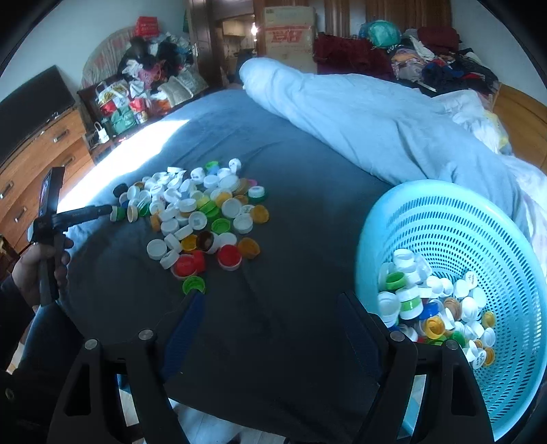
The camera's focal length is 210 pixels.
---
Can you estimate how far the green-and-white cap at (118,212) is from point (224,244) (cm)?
About 25.2 centimeters.
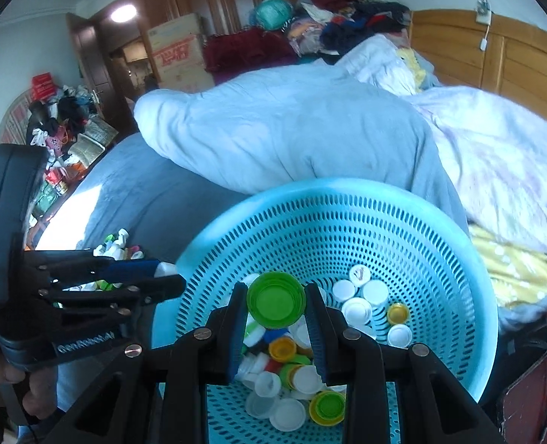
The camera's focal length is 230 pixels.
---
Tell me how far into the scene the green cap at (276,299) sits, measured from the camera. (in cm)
About 11.2 centimeters.
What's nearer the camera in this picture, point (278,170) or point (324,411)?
Point (324,411).
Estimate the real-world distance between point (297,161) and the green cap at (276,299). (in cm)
About 32.8 centimeters.
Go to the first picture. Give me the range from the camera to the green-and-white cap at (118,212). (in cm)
About 34.6 centimeters.
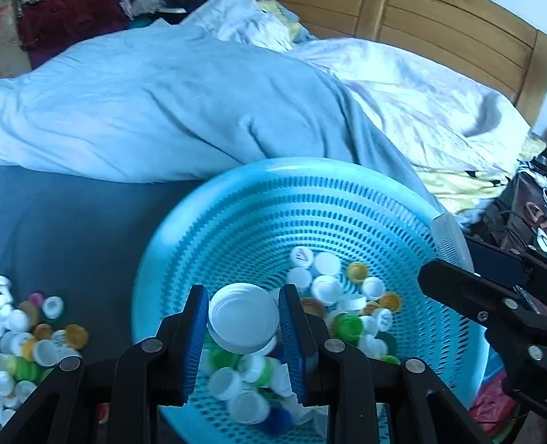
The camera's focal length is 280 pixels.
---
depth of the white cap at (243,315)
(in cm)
About 11.4 centimeters.
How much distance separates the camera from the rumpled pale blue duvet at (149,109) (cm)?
About 50.4 centimeters.
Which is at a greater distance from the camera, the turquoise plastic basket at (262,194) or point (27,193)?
Point (27,193).
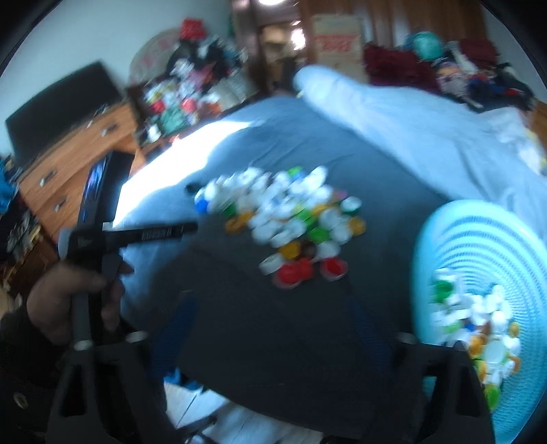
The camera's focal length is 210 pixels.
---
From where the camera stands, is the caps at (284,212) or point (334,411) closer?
Point (334,411).
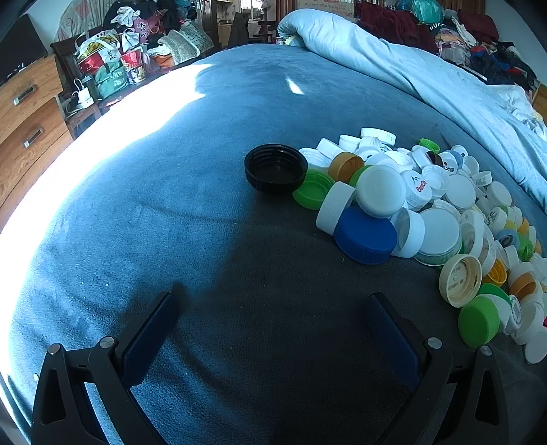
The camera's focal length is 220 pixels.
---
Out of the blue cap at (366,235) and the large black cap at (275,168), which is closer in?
The blue cap.
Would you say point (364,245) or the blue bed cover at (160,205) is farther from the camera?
The blue bed cover at (160,205).
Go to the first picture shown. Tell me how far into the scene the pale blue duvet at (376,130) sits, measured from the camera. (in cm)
About 48.7 centimeters.
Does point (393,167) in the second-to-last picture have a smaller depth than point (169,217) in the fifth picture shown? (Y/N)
N.
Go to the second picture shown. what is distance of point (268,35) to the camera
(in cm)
About 125.3 centimeters.
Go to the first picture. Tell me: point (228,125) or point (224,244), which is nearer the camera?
Point (224,244).
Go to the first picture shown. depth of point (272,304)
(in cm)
About 24.9 centimeters.
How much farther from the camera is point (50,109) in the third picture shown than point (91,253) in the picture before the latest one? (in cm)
37.5 centimeters.
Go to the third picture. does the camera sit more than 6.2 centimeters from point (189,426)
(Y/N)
Y.
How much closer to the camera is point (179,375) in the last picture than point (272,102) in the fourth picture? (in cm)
101.1 centimeters.
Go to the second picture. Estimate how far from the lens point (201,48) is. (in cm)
About 129.9 centimeters.
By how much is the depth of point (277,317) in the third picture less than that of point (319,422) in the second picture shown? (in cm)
4.7 centimeters.
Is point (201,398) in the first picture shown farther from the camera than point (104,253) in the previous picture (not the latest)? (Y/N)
Y.
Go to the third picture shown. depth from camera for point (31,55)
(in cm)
About 79.9 centimeters.
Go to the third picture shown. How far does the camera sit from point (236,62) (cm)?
About 55.9 centimeters.
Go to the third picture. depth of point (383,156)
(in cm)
About 42.1 centimeters.
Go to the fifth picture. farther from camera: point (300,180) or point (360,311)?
Point (300,180).
